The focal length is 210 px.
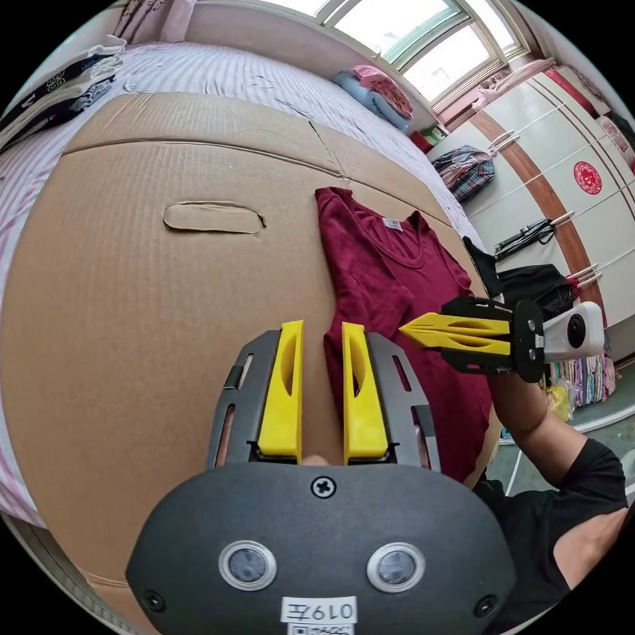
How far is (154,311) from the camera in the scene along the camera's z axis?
17.5 cm

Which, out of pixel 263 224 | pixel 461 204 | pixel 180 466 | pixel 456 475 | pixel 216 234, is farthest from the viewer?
pixel 461 204

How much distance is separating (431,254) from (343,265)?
0.41 m

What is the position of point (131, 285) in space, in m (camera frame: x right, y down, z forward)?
(-0.193, -0.035, 0.167)

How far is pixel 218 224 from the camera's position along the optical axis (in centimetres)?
24.6

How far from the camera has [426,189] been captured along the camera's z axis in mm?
935

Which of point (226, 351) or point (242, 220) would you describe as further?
point (242, 220)

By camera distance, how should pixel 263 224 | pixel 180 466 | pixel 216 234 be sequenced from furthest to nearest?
1. pixel 263 224
2. pixel 216 234
3. pixel 180 466

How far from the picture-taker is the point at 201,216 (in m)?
0.24

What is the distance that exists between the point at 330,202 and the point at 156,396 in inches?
15.33

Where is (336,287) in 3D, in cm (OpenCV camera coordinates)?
(2.9, -4.6, 31.4)

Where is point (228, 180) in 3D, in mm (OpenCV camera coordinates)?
(-142, -220, 278)

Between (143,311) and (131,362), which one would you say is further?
(143,311)

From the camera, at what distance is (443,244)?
2.365ft

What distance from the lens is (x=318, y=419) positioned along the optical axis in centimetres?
23.0

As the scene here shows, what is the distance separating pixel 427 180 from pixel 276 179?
1.46 meters

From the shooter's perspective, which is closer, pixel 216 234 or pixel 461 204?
pixel 216 234

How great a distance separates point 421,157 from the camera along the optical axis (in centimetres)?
152.7

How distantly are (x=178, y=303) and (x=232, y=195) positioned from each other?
0.625 ft

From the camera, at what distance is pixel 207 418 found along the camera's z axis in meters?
0.17

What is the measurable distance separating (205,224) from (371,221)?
352mm

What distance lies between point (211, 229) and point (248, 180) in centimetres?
13.4

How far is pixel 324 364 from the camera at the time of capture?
0.858ft
